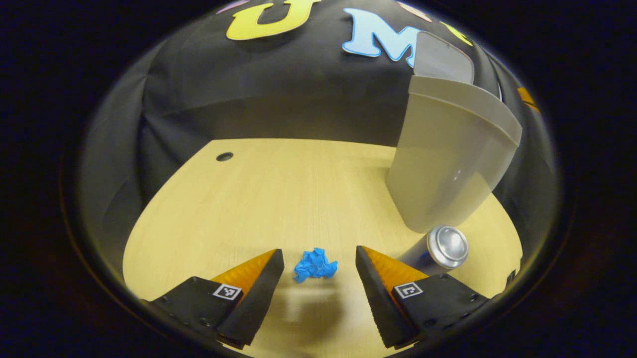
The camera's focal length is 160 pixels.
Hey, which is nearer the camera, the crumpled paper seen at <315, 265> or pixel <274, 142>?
crumpled paper seen at <315, 265>
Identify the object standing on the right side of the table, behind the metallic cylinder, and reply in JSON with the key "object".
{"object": "grey trash bin"}
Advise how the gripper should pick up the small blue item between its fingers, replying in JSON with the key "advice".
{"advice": "Lower the open fingers around it, close them gently until it is held, then lift straight up."}
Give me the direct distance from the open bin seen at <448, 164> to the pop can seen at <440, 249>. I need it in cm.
14.2
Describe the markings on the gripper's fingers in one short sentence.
Each finger has a small black-and-white square marker on it.
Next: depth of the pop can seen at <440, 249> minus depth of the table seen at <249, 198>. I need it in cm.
-18.5
